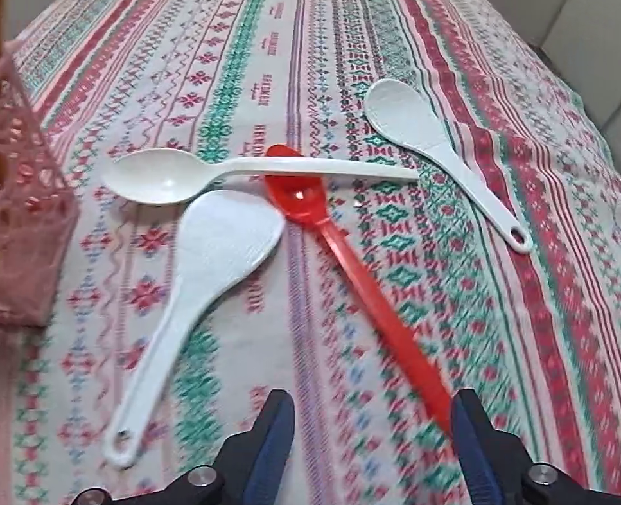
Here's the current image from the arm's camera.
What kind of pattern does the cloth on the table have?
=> It has stripes and bands of small geometric motifs in red, green and other colours on white.
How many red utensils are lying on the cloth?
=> Just one.
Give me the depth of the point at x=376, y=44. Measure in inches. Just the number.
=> 11.9
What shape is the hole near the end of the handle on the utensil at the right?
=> The hole is a small oval.
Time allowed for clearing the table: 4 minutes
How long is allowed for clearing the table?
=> 4 minutes
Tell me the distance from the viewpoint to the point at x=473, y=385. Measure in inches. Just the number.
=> 6.0
